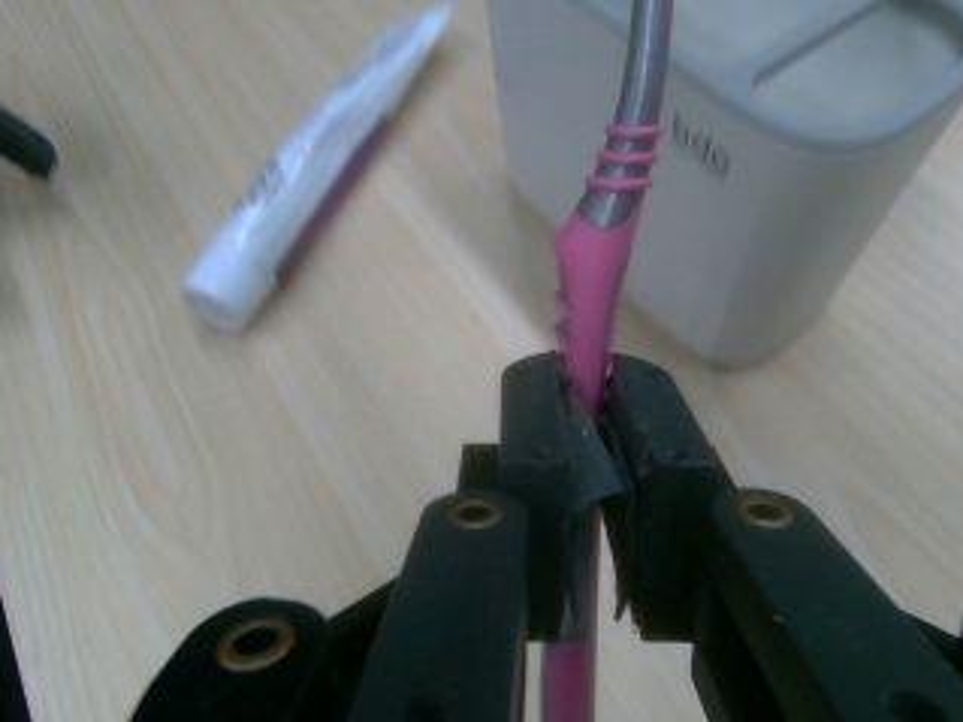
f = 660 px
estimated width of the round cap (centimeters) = 2.6
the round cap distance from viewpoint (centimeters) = 24.7
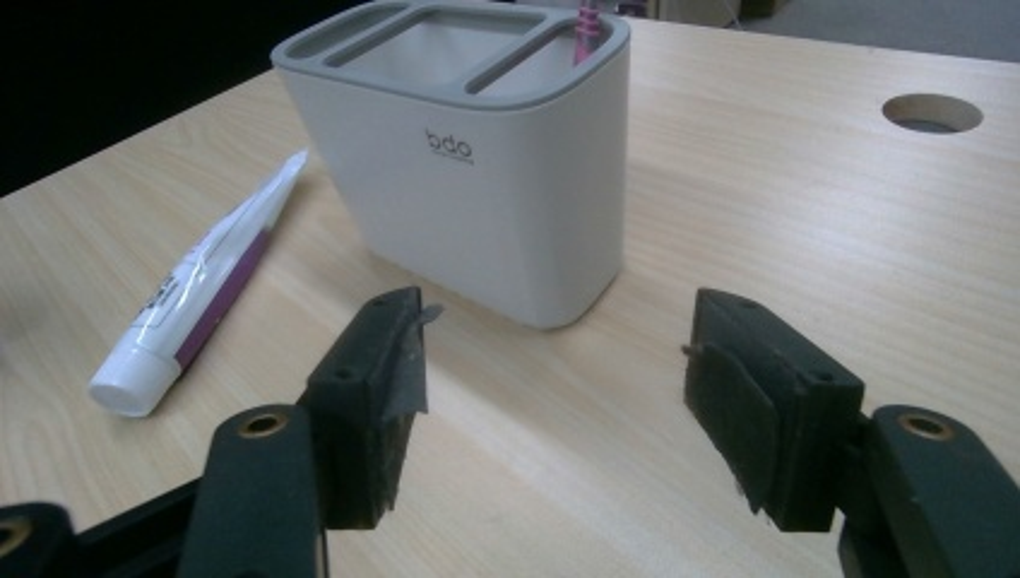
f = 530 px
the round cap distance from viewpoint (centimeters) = 22.8
